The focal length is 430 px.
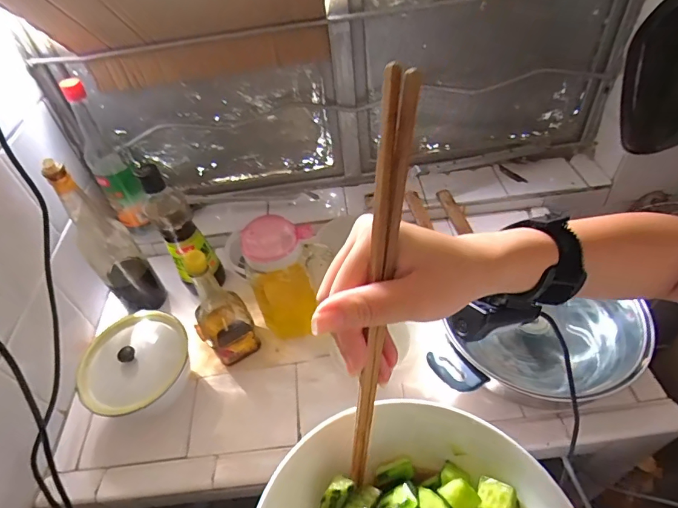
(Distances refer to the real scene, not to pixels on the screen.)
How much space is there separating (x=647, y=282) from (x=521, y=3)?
55.9 centimetres

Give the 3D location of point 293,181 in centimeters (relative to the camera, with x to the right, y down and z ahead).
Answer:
(-9.4, -15.0, 87.7)

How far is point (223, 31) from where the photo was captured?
0.646 meters

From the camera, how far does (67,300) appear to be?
0.685 meters

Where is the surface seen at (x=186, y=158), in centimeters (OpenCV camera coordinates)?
(-29.3, -18.4, 82.2)

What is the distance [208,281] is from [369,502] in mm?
387

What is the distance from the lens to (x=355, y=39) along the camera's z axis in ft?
2.251

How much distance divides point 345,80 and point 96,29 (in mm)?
374

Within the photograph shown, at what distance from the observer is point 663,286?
316mm

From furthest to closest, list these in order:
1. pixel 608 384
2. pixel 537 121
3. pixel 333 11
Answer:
pixel 537 121 > pixel 333 11 > pixel 608 384

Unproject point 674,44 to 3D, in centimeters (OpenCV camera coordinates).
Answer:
(48.0, -30.0, 61.3)

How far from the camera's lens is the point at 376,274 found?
20.8 cm

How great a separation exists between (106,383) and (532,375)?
0.579 meters

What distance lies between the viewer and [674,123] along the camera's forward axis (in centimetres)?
74.6

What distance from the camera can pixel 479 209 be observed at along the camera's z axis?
821mm

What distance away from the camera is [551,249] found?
25.9cm

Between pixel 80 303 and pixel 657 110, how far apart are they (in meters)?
1.018

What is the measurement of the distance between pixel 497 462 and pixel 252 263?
38.1cm

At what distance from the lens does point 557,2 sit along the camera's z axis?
679mm

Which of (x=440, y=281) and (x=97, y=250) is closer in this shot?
(x=440, y=281)

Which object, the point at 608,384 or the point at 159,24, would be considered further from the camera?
the point at 159,24

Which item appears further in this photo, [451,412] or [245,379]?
[245,379]

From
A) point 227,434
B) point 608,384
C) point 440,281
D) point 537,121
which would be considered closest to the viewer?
point 440,281
